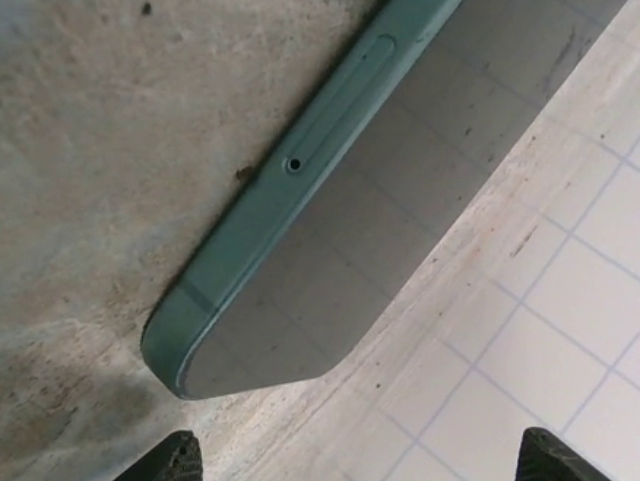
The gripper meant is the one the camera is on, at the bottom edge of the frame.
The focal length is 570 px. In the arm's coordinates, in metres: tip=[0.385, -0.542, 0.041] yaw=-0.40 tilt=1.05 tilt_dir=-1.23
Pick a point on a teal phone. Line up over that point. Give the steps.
Teal phone: pixel (325, 187)
Going straight down, the gripper lands at: (270, 381)
Error right in the image ≈ 0.020 m
Error up in the image ≈ 0.041 m
Image right, in the arm's axes = (cos(yaw), sin(yaw)) = (cos(-0.40), sin(-0.40)) = (0.921, -0.389)
Image up, in the arm's axes = (-sin(yaw), cos(yaw)) = (0.389, 0.921)
Move = error right × image right + error up × image up = 0.020 × (0.921, -0.389) + 0.041 × (0.389, 0.921) = (0.034, 0.030) m
Target = tip + move = (0.385, -0.542) + (0.034, 0.030) = (0.419, -0.512) m
Length of the move = √(0.034² + 0.030²) = 0.045 m
Lined up before moving (within 0.02 m)? 0.045 ≥ 0.02, so no
